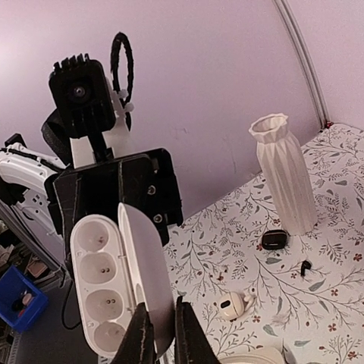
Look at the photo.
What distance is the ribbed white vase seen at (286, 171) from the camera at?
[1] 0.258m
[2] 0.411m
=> 2
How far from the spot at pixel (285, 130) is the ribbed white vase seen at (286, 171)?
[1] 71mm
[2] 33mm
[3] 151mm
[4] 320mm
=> 1
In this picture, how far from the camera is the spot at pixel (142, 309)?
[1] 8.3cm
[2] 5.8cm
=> 1
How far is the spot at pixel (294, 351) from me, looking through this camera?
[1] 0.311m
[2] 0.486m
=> 1
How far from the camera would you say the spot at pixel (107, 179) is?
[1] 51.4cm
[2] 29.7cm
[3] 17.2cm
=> 3
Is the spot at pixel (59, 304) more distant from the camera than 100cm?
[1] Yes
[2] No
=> 2
